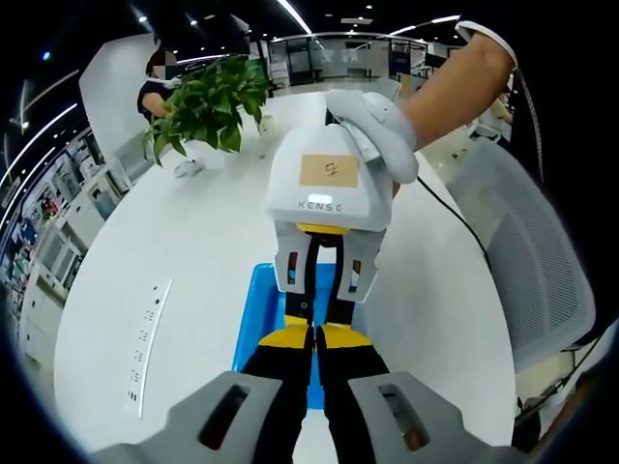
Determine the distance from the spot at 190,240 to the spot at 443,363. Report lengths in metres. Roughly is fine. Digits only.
0.49
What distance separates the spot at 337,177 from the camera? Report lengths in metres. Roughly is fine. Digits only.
0.09
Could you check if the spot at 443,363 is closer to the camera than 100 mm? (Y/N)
N
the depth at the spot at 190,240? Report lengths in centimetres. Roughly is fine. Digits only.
38
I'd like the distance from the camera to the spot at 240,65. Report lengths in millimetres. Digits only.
402
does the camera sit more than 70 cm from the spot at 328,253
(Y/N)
N
